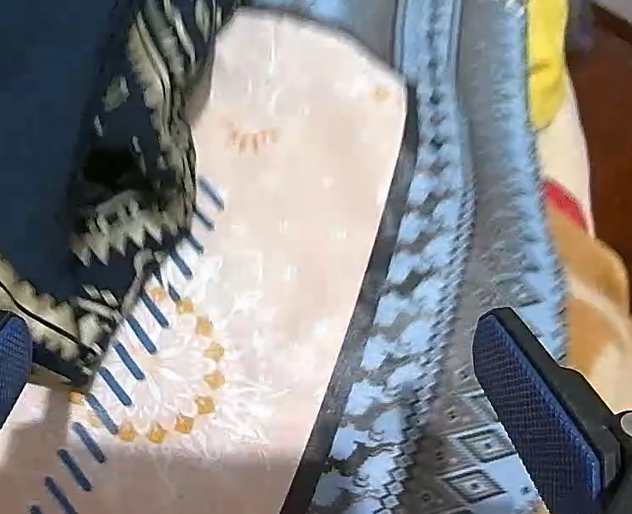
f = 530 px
### Give me the range from the camera to the yellow cloth at column 547, row 44. Measure in meters.
0.327 meters.

### how far the yellow cloth at column 547, row 44 from the point at column 269, row 29
Measure in meters.
0.225 meters.

### What is the depth value of the point at column 177, row 319 in meters?
0.172 meters.

### In three-dimensional space, how far apart are the bedspread at column 288, row 180 and the point at column 309, row 316 in meters?
0.053 meters.

### please estimate depth for the point at column 269, row 29
Measure in meters.
0.214 meters.

### Compare the depth of the bedspread at column 288, row 180 and the point at column 238, row 449; which is closer to the camera?
The point at column 238, row 449.

### How far away from the viewer does the point at column 281, row 279 sit in meters?
0.185 meters.

### The point at column 327, row 52 — depth in meters?
0.212 meters.

